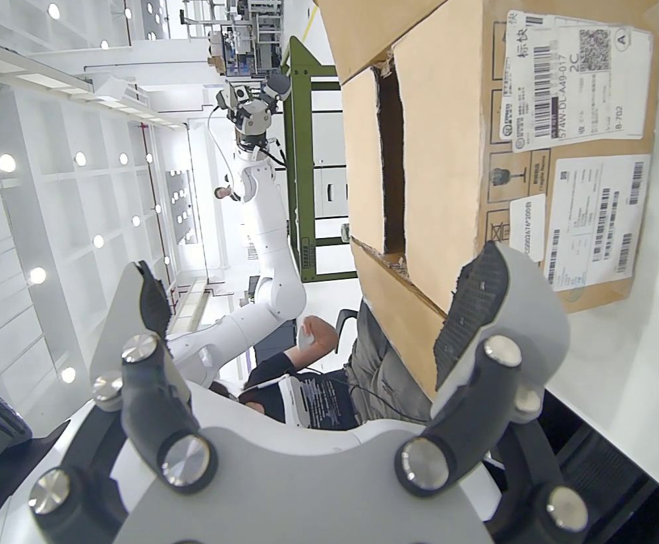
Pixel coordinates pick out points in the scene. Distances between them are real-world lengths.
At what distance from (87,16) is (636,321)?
7.847 meters

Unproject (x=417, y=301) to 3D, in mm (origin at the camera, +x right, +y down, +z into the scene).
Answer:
(84, 29, 312)

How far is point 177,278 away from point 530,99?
8227 millimetres

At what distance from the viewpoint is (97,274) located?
542.6cm

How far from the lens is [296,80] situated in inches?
31.01

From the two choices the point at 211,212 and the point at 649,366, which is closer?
the point at 649,366

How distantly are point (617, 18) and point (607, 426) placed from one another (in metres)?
0.353

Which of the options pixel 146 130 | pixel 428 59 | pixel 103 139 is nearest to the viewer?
pixel 428 59

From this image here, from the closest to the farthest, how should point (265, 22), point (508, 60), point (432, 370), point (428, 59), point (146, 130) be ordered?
point (508, 60), point (428, 59), point (432, 370), point (265, 22), point (146, 130)

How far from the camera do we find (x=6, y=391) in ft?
12.590

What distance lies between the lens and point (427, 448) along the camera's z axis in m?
0.059

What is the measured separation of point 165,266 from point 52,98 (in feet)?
13.069

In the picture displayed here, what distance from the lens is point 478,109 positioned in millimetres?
184

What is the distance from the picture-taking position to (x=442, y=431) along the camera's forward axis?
6.4cm

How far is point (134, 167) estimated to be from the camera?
652.4 cm

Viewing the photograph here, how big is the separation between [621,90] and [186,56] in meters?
6.718

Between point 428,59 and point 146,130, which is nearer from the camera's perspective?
point 428,59

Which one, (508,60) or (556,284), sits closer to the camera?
(508,60)

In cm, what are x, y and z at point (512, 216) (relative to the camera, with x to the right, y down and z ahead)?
(12.4, -3.7, 21.2)

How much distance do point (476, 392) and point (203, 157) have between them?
770.2cm

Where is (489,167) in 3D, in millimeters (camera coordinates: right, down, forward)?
(102, -66, 197)

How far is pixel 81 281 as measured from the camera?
505.1 cm

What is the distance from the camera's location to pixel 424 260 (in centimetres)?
29.6
